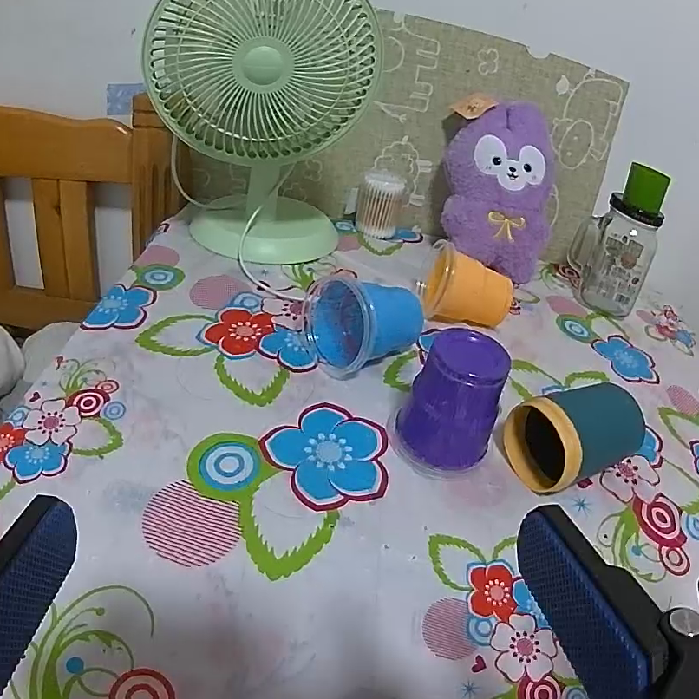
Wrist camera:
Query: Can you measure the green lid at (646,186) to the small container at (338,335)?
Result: About 40.8 centimeters.
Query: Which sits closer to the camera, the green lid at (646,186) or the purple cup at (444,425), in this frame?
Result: The purple cup.
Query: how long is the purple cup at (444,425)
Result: About 9.7 centimeters.
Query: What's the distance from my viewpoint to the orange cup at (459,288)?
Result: About 47.0 centimeters.
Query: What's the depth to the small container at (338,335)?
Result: About 43.9 centimeters.
